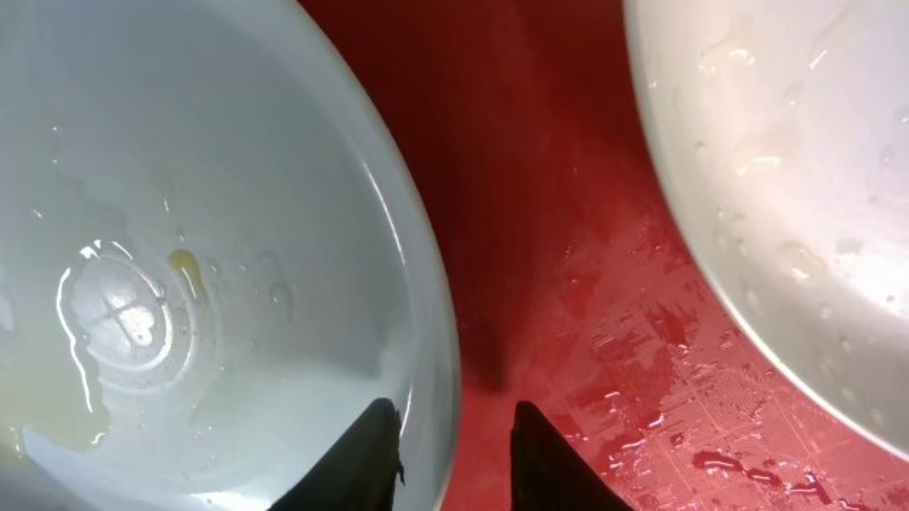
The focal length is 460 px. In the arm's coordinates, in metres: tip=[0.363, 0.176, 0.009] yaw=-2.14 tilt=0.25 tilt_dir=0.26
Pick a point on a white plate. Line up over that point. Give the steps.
White plate: pixel (225, 304)
Where the gripper would land: (458, 393)
Offset right in the picture: about -0.059 m
Offset up in the picture: about 0.017 m
Picture right, in the arm's axes = (cos(yaw), sin(yaw)) = (cos(-2.14), sin(-2.14)) = (-0.539, -0.842)
Picture up, in the arm's axes = (-sin(yaw), cos(yaw)) = (0.842, -0.539)
Move = offset right * picture right + offset up * picture up = -0.059 * (-0.539, -0.842) + 0.017 * (0.842, -0.539) = (0.046, 0.041) m
Goal = tip + move = (0.363, 0.176) + (0.046, 0.041) = (0.409, 0.217) m
Distance to move = sqrt(0.046^2 + 0.041^2) = 0.062 m
Lined up already (within 0.02 m)? 0.062 >= 0.02, so no
